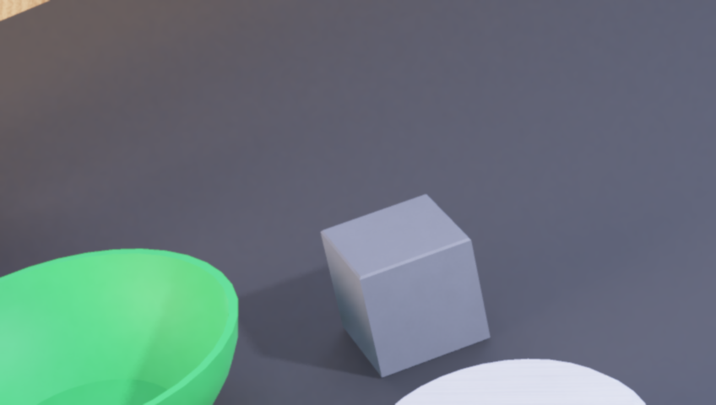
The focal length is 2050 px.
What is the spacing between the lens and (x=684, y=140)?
0.78 meters

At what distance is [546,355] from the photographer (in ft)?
2.18

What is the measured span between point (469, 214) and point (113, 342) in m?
0.14

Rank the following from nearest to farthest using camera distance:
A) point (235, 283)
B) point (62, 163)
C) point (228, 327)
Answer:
point (228, 327) → point (235, 283) → point (62, 163)

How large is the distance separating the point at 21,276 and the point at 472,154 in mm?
194

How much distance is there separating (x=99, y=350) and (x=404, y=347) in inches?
4.30

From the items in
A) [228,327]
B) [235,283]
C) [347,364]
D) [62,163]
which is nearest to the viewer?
[228,327]

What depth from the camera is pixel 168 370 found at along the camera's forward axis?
2.260ft

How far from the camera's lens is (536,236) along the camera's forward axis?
2.413 feet

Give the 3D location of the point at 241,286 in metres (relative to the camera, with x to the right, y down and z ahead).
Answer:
(-0.043, 0.031, 0.746)

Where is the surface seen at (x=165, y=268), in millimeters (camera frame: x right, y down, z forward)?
(-65, 22, 694)

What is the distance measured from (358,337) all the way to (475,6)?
0.937ft

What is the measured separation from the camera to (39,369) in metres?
0.70

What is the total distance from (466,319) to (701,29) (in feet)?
0.80

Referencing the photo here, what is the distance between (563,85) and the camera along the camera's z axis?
2.760 ft

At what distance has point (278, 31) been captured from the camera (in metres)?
0.95

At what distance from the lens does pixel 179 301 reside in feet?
2.27

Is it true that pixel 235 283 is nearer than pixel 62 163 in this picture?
Yes

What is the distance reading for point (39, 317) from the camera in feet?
2.31

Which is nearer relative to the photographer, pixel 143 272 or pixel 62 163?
pixel 143 272

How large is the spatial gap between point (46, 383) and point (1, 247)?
0.417 feet

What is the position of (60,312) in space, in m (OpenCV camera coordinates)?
(-0.103, 0.038, 0.706)
